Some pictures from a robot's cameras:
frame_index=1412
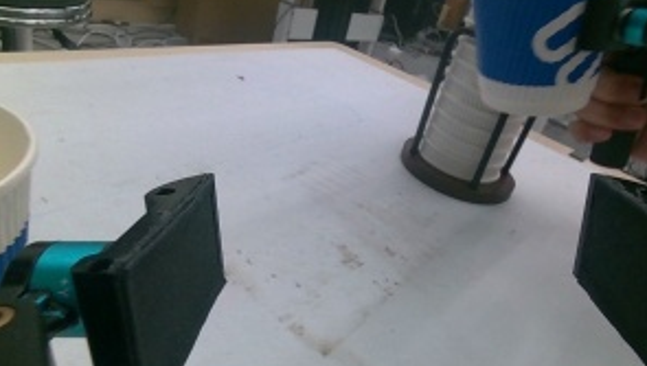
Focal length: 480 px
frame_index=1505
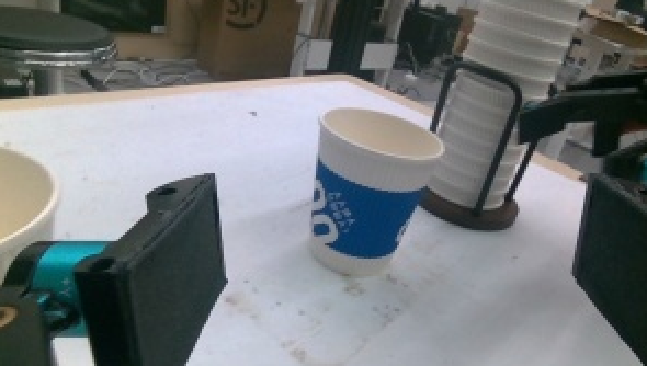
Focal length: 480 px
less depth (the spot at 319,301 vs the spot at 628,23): The spot at 319,301
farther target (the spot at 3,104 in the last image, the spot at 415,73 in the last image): The spot at 415,73 in the last image
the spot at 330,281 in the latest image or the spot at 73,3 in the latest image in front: The spot at 330,281 in the latest image
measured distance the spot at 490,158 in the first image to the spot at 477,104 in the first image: 4.8 cm
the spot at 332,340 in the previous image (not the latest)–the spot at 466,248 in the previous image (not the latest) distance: 14.1 cm
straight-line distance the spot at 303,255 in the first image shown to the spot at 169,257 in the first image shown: 20.1 cm
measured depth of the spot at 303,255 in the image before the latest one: 28.1 cm
